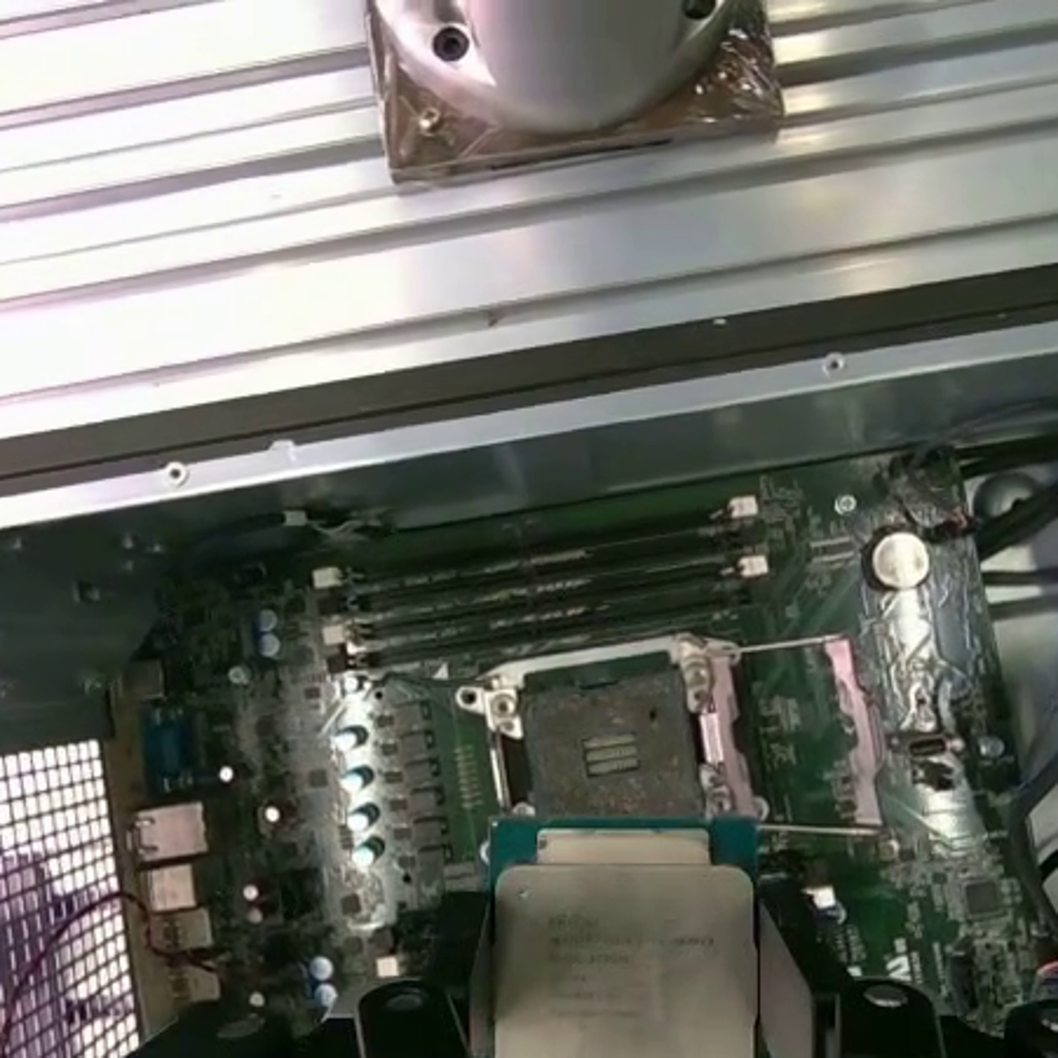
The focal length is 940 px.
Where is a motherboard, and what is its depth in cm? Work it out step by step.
Position in the image: (763, 646)
Opposite edges: (149, 784), (1007, 739)
Apparent span = √((1007 - 149)² + (784 - 739)²) = 859 px
Actual span ≈ 30.2 cm
Distance = focal length × actual span / apparent span = 940 × 30.2 / 859 = 33.0 cm
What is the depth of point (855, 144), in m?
0.372
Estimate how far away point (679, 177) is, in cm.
37.3
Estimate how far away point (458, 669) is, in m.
0.336
